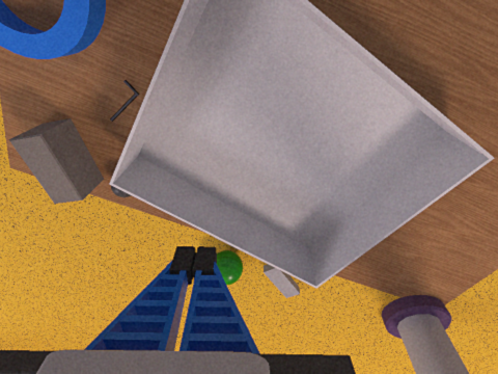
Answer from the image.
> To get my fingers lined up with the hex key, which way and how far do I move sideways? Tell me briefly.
Around 8.9 cm to the left.
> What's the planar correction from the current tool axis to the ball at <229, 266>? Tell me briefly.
0.5 cm to the right and 16.0 cm down.
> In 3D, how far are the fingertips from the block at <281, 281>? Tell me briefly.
approx 27.1 cm
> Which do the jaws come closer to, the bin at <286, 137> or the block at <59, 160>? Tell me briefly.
The bin.
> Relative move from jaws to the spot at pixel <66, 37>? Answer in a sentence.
The spot at pixel <66, 37> is 11.7 cm to the left, 8.6 cm up and 14.5 cm forward.
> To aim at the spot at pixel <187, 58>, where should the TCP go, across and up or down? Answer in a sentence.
2.7 cm to the left and 7.0 cm up should do it.
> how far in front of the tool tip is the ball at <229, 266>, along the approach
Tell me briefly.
About 13.5 cm.
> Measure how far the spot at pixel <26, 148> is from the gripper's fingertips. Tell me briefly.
Distance is 22.0 cm.
